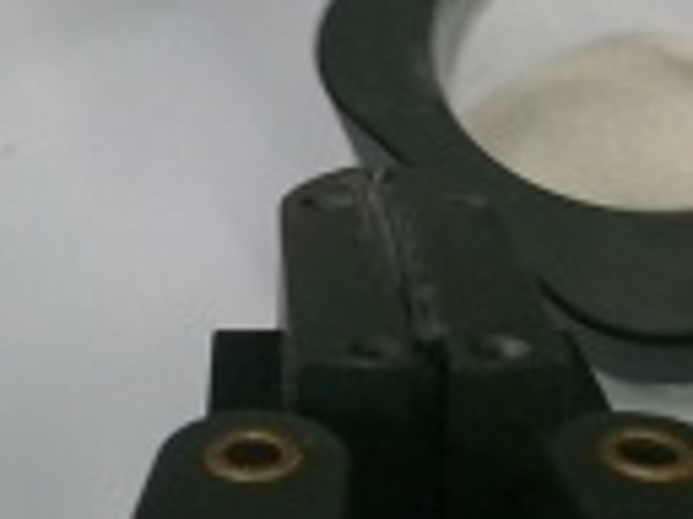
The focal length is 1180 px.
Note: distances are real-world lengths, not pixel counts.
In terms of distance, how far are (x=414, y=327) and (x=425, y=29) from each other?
7.8 centimetres

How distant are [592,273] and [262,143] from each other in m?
0.136

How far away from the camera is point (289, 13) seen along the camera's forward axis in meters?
0.274

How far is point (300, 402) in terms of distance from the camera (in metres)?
0.081

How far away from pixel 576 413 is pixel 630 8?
0.185 metres

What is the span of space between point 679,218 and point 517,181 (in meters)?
0.019

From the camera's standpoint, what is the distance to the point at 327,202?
0.375 feet

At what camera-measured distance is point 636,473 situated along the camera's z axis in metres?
0.072

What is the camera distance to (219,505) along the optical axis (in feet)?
0.226

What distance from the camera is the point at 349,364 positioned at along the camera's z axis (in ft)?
0.265

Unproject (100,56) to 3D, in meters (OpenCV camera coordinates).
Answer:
(-0.060, -0.050, 0.283)

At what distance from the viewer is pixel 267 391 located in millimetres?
94

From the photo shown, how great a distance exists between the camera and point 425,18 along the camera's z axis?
0.156 metres

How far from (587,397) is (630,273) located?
49mm

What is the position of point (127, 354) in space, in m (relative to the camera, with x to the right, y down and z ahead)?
(-0.045, 0.019, 0.242)

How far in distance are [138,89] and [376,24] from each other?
0.425 feet

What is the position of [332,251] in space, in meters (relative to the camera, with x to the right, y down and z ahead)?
(-0.001, -0.001, 0.097)

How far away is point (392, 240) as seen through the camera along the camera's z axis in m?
0.102
